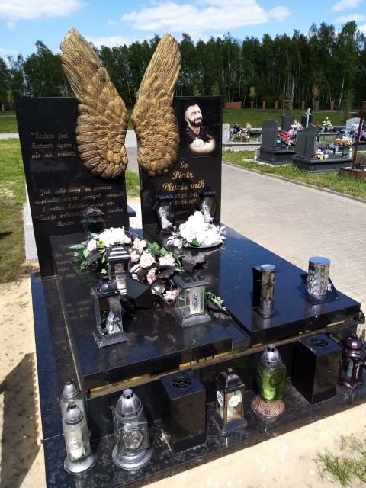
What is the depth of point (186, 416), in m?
1.584
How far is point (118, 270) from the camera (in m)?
2.028
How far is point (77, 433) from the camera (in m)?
1.430
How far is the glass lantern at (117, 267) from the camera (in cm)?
209.3
